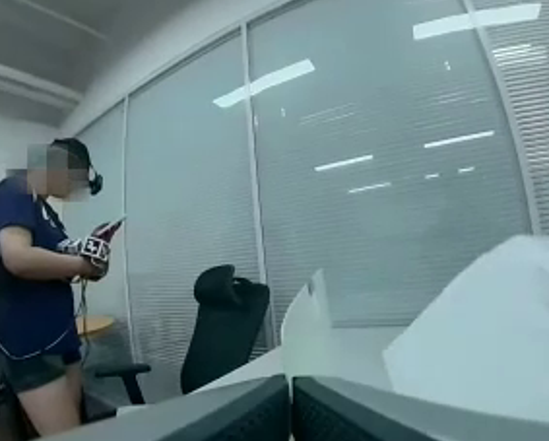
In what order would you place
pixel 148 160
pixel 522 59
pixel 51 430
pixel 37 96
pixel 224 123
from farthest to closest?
pixel 37 96 → pixel 148 160 → pixel 224 123 → pixel 522 59 → pixel 51 430

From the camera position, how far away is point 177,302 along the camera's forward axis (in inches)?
61.11

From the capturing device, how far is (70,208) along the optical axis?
7.521 feet

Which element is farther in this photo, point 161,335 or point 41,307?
point 161,335

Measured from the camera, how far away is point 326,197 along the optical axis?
119.2 centimetres

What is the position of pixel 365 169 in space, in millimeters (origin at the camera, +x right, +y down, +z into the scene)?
(359, -202, 1122)

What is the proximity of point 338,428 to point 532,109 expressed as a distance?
50.33 inches

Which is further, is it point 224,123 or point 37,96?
point 37,96

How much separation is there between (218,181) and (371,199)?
2.522 feet

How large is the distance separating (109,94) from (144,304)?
1702mm

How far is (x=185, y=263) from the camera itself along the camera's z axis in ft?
5.059

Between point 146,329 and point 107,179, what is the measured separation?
44.12 inches

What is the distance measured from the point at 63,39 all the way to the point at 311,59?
2307 millimetres

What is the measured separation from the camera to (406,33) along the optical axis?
1076 millimetres

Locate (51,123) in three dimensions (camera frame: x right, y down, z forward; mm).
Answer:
(-2265, -1006, 2531)

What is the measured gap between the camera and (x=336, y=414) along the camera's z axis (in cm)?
7.8

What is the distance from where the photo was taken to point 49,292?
0.809 metres

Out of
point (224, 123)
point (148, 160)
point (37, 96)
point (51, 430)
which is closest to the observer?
point (51, 430)

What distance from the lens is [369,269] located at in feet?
3.539

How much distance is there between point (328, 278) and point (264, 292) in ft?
0.880

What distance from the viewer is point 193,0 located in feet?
5.799

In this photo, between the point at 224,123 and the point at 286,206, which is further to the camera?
the point at 224,123

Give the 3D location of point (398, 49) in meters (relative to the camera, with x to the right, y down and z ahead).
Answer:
(0.515, -0.726, 1.088)
